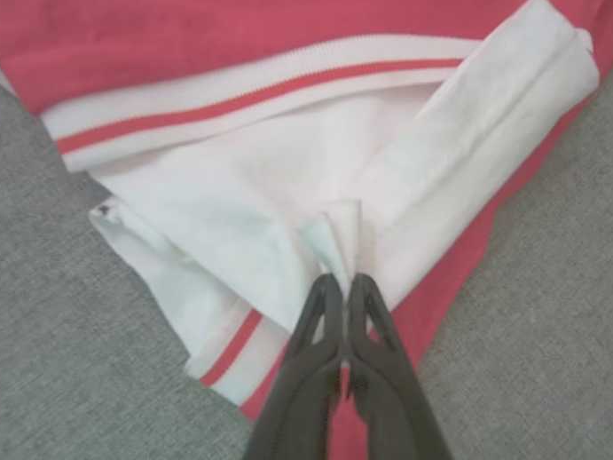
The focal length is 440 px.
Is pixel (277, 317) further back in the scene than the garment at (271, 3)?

No

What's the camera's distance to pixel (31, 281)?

About 12.9 cm

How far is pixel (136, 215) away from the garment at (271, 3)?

About 7.6 cm

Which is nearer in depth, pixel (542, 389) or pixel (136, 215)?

Pixel (136, 215)

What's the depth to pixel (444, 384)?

About 13.6 cm

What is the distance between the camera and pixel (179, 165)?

About 11.8 cm

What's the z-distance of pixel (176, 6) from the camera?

About 12.8 cm

